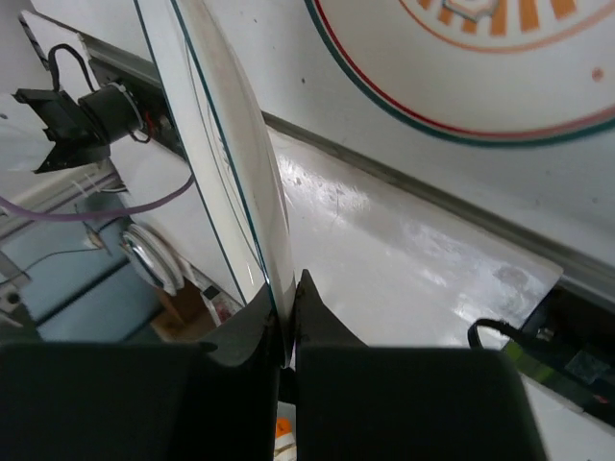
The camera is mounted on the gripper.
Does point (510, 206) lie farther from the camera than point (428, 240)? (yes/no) No
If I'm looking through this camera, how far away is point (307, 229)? About 39.9 centimeters
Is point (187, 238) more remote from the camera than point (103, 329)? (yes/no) No
